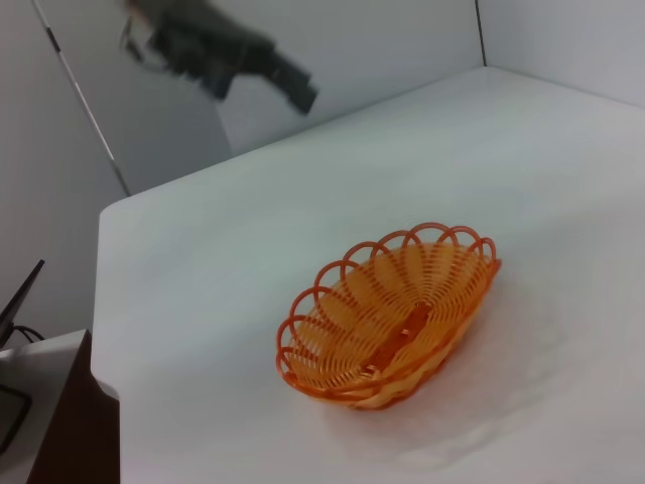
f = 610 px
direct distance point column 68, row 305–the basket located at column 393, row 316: 101.0 centimeters
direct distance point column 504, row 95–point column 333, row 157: 23.2 centimeters
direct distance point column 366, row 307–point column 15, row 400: 62.2 centimeters
